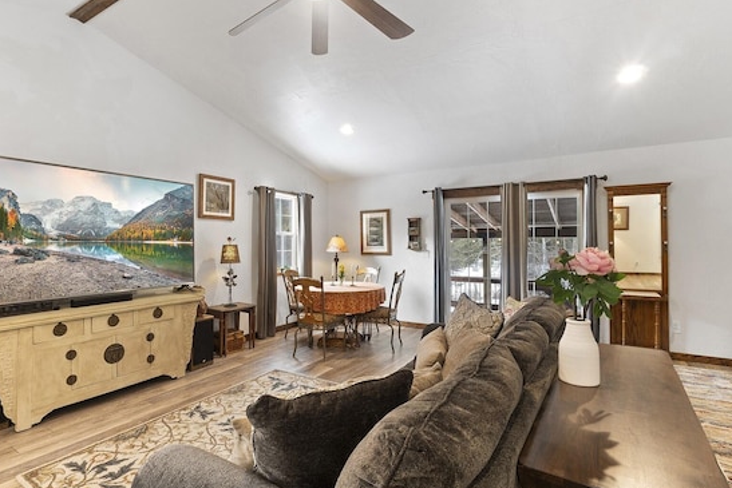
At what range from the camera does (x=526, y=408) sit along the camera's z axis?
1291 millimetres

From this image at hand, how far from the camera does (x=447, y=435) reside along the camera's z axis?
85 centimetres

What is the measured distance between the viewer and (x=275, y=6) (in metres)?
2.07

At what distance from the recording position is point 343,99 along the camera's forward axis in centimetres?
415

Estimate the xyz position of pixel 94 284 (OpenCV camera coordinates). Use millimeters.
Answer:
(-2296, 338, 3130)

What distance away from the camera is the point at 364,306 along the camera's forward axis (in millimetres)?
4538

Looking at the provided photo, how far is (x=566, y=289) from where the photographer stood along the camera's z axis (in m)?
1.69

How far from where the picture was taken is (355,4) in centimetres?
209

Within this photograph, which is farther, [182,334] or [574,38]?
[182,334]

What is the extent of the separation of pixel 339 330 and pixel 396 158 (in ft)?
8.51

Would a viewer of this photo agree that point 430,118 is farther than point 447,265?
No

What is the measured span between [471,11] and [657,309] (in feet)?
12.7

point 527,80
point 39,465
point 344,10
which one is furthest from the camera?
point 527,80

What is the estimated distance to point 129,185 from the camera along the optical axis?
339 centimetres

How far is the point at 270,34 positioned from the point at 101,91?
68.7 inches

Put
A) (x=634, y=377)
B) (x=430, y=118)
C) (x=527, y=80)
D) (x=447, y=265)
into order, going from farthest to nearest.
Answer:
(x=447, y=265) > (x=430, y=118) > (x=527, y=80) > (x=634, y=377)

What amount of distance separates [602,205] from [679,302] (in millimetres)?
1306

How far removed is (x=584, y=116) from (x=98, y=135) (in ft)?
15.8

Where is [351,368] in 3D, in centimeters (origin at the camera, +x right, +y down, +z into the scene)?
(-16, 128, 403)

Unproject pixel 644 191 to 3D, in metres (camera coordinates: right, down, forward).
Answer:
(3.12, -0.59, 4.59)

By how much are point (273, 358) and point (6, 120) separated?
127 inches

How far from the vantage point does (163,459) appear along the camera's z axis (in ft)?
4.02

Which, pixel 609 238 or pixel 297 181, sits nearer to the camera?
pixel 609 238
